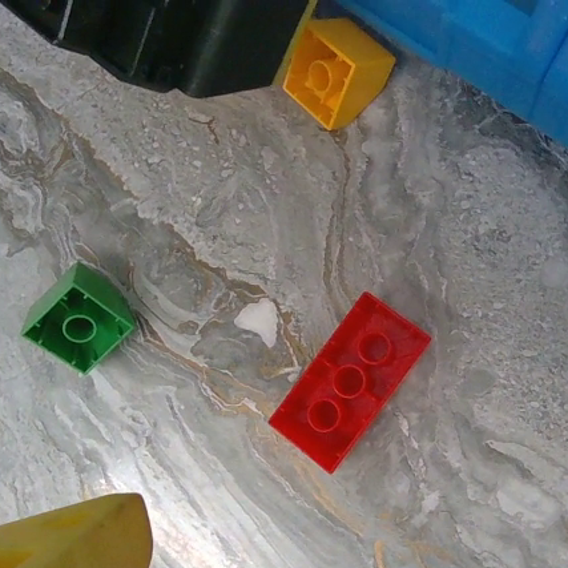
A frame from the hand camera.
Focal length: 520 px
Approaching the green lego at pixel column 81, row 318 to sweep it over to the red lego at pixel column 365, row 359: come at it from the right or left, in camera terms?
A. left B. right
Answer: A
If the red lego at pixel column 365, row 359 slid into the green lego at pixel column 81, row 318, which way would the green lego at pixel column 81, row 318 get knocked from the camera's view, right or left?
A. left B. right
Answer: A
